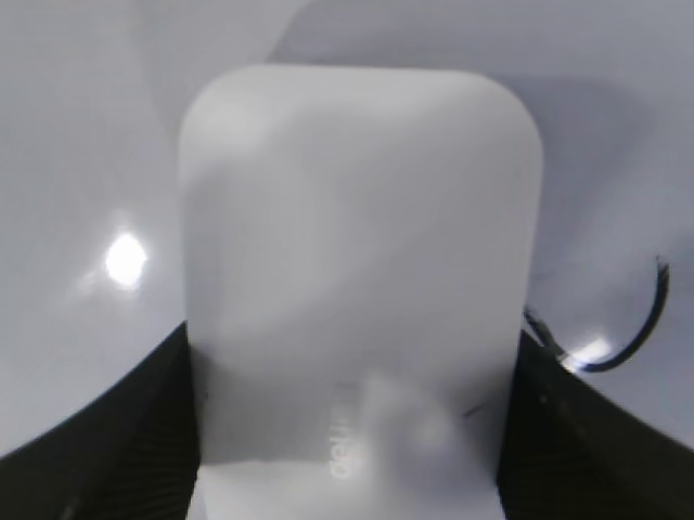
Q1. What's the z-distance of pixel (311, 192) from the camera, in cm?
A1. 9.0 cm.

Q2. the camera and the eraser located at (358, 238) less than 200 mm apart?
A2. Yes.

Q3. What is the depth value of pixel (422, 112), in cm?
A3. 8.6 cm.

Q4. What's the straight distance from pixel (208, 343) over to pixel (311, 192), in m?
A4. 0.035 m.

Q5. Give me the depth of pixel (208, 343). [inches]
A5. 3.9 in.

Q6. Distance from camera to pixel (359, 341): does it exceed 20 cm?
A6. No.

